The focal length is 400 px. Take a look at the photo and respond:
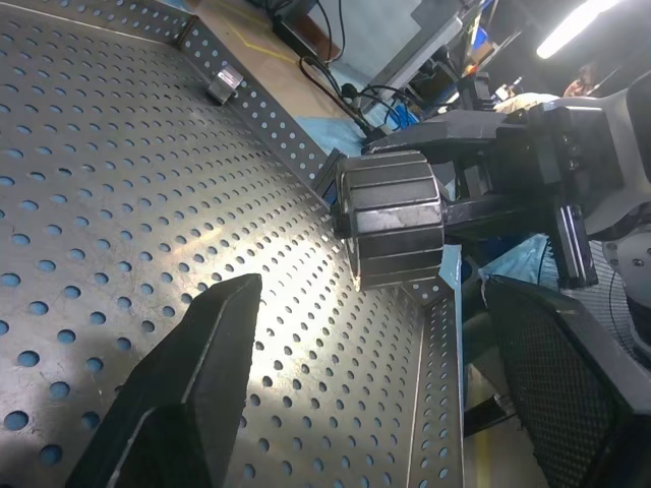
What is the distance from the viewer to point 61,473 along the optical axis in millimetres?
118

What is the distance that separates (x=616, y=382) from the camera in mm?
61

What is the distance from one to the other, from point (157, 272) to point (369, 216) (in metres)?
0.12

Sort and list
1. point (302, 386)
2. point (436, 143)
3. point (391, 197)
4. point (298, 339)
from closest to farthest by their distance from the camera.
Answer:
point (391, 197), point (436, 143), point (302, 386), point (298, 339)

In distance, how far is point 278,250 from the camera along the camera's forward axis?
0.962 ft

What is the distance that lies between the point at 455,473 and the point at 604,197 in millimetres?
161

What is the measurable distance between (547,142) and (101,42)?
32.1 cm

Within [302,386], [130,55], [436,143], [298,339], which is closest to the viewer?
[436,143]

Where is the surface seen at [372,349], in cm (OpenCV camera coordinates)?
(3.5, 7.4, 29.3)

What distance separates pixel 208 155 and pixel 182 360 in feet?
0.89

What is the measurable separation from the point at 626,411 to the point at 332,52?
106.3cm

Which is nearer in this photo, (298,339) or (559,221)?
(559,221)

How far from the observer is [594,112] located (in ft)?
0.52

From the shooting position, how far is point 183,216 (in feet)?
0.79

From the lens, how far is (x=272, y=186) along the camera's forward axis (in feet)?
1.18

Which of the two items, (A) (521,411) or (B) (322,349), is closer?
(A) (521,411)

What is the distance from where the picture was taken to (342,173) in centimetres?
12.6

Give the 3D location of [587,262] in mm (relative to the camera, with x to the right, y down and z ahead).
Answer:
(105, 6, 159)

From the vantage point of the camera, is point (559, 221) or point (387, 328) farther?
point (387, 328)

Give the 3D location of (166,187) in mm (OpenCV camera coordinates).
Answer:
(-97, -37, 246)

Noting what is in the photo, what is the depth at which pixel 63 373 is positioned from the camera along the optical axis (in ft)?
0.44

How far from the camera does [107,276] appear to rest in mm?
174

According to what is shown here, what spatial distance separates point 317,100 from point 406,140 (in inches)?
25.36
